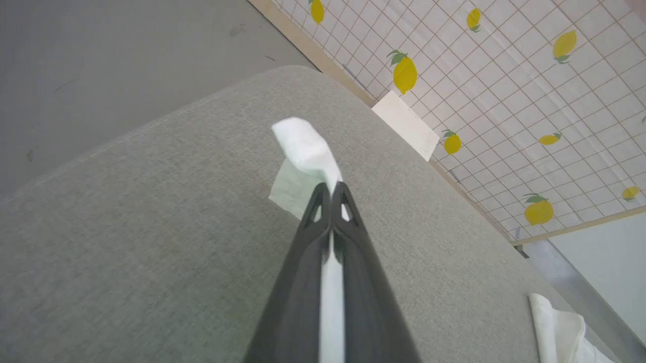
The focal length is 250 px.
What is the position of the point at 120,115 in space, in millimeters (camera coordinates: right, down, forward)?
(-447, -126, 536)

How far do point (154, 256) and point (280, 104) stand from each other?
0.605ft

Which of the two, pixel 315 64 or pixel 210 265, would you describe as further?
pixel 315 64

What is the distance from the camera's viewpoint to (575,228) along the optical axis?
709mm

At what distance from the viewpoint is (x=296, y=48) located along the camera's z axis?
0.919 meters

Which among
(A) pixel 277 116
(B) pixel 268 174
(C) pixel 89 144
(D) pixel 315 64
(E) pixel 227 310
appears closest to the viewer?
(E) pixel 227 310

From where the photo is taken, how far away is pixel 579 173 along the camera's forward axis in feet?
2.077

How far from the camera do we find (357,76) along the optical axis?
84.2 centimetres

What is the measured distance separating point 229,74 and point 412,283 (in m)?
0.734

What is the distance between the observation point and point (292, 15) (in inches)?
33.32

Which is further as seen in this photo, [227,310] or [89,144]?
[89,144]

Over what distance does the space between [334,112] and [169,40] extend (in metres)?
0.668

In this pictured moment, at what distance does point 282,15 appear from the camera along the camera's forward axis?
86.9 cm

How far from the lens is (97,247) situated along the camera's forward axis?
5.61 inches

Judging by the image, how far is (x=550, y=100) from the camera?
0.585 meters

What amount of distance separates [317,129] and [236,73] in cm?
59.3

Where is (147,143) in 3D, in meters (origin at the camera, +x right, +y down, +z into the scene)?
(-0.136, -0.022, 0.190)

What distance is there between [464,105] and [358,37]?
377mm

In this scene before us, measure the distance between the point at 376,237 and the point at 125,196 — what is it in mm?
202

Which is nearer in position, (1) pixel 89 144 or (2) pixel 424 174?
(2) pixel 424 174

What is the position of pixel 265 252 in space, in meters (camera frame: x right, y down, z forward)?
(-0.043, 0.060, 0.185)

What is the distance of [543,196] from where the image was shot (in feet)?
2.351

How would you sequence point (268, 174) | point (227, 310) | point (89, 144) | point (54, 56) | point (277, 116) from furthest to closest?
point (54, 56), point (89, 144), point (277, 116), point (268, 174), point (227, 310)
